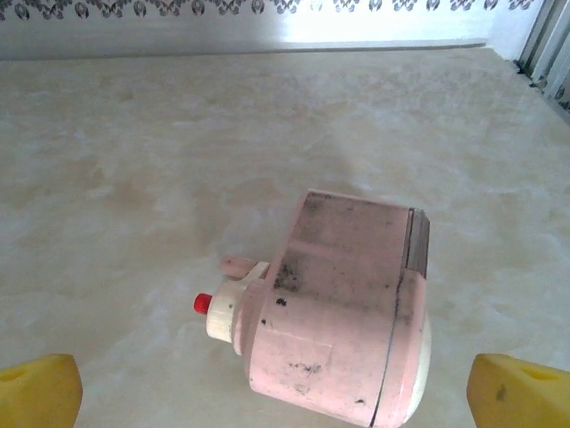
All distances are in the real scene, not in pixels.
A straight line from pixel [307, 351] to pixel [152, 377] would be 3 inches long.
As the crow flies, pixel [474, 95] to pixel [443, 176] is 5 inches.
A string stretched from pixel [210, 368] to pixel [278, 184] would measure 5 inches.
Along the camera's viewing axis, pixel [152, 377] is 7 inches out.
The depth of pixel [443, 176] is 11 inches.
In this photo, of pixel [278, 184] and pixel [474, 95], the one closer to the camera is pixel [278, 184].
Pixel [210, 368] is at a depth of 7 inches.
